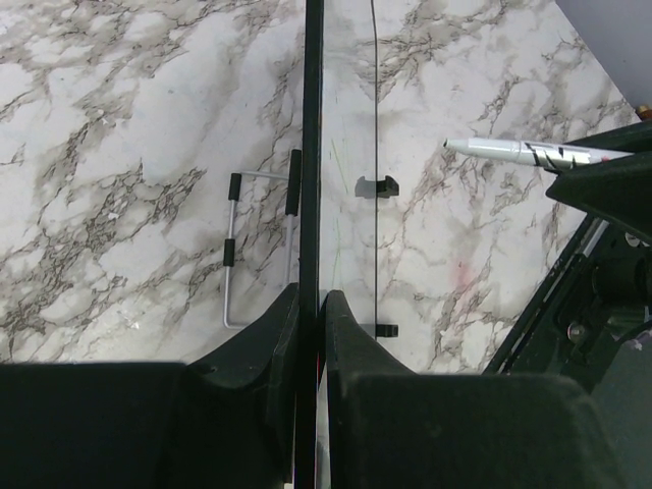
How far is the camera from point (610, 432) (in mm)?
521

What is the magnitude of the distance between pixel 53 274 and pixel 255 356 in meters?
0.326

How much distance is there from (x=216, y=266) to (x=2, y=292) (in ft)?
0.552

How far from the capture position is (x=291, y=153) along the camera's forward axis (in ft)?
1.343

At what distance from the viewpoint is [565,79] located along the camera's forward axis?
0.569m

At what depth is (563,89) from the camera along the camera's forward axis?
1.855ft

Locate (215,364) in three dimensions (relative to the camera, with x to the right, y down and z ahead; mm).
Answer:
(-23, 23, 80)

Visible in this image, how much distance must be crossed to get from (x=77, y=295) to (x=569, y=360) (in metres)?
0.563

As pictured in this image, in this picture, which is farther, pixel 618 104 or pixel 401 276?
pixel 618 104

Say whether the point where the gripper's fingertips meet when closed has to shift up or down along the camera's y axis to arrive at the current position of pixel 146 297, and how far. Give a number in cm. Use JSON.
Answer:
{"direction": "down", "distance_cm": 2.4}

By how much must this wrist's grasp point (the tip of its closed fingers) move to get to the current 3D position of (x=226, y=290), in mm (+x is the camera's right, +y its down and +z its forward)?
(-90, 20, 226)

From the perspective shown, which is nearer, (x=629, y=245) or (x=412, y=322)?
(x=412, y=322)

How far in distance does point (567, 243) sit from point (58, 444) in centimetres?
61.3

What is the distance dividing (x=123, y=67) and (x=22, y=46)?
0.078 metres

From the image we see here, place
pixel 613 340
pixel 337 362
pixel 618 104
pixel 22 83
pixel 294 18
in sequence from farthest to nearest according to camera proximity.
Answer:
pixel 618 104 → pixel 613 340 → pixel 294 18 → pixel 22 83 → pixel 337 362

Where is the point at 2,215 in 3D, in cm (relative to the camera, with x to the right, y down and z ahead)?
(-26.7, -2.8, 32.2)

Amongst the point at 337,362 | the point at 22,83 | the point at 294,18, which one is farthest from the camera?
the point at 294,18

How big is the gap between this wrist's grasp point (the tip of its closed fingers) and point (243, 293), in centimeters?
24.6

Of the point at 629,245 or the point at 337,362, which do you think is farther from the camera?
the point at 629,245

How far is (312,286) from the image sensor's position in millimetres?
118

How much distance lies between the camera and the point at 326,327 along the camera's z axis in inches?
4.03

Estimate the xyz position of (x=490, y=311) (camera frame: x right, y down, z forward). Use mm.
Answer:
(195, 75, 480)

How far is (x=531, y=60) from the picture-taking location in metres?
0.549

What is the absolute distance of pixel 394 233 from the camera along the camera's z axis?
17.56 inches

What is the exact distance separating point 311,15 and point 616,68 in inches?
27.09

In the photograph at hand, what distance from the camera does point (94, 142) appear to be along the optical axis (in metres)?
0.351

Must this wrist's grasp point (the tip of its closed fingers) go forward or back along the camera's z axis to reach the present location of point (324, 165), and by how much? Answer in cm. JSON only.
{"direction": "back", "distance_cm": 1.9}
